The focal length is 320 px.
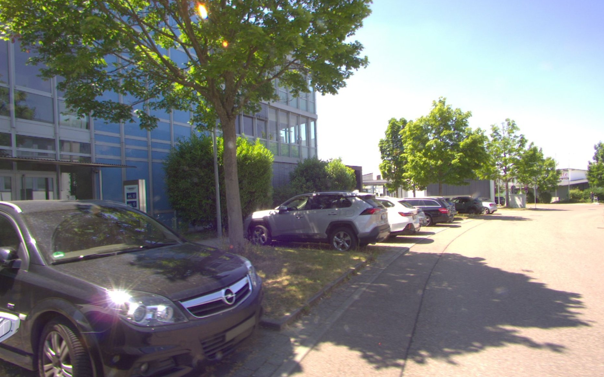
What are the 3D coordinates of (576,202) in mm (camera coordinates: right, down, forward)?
(45539, 2275, 52797)

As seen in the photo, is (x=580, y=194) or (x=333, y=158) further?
(x=580, y=194)

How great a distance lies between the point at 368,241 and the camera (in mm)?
8237

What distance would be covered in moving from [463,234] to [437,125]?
12578 millimetres

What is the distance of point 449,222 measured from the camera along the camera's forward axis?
16.6m

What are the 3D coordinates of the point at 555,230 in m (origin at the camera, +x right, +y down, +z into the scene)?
(12.44, 1.97, 15.62)

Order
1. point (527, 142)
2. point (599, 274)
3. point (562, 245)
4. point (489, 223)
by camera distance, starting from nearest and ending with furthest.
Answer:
1. point (599, 274)
2. point (562, 245)
3. point (489, 223)
4. point (527, 142)

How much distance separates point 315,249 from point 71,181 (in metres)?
10.5

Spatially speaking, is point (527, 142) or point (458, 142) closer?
point (458, 142)

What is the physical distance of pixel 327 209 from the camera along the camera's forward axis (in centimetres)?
991

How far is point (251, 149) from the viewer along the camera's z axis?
1327 centimetres

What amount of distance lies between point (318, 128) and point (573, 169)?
6411 centimetres

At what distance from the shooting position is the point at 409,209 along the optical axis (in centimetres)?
1049

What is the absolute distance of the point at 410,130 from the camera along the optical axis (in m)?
24.4

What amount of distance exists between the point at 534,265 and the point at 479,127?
1686 cm

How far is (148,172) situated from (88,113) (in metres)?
7.16

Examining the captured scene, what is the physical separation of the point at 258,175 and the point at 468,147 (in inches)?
631

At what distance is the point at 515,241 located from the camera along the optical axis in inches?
443

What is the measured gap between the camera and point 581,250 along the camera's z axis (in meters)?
9.51

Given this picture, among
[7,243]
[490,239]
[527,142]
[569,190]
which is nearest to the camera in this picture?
[7,243]

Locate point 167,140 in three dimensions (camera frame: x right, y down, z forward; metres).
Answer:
(-6.37, -2.18, 15.05)

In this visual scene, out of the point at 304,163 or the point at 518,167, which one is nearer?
the point at 304,163

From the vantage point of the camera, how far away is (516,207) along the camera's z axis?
37927 mm
